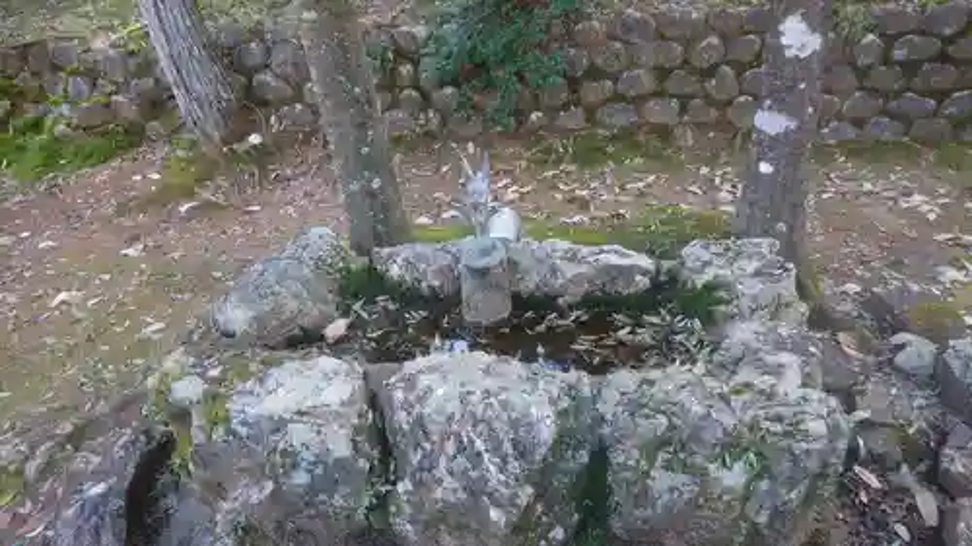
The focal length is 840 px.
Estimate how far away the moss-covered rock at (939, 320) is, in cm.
334.0
